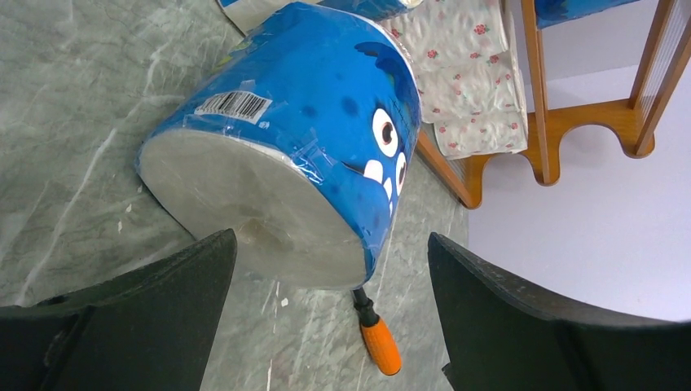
Operator: So how far away from us is the tabletop at pixel column 73, row 98 in this picture?
a: 14.4 cm
b: 24.8 cm
c: 8.4 cm
d: 42.7 cm
Robot: a
Operator: Okay, the blue-wrapped roll at pixel column 293, row 138 versus the screwdriver at pixel column 381, row 344: which one's closer to the camera?
a: the blue-wrapped roll
b: the screwdriver
Robot: a
Operator: What is the distance between the camera and the shelf at pixel column 594, row 120?
a: 28.0 cm
b: 41.6 cm
c: 91.9 cm
d: 61.8 cm
Robot: d
Operator: how far apart the screwdriver at pixel column 381, row 344 and pixel column 345, row 311
a: 2.2 cm
b: 5.1 cm
c: 3.3 cm
d: 7.7 cm
Robot: b
Operator: I'd like to know which is nearer the camera: pixel column 39, row 341 or pixel column 420, row 344.
a: pixel column 420, row 344
b: pixel column 39, row 341
Robot: b
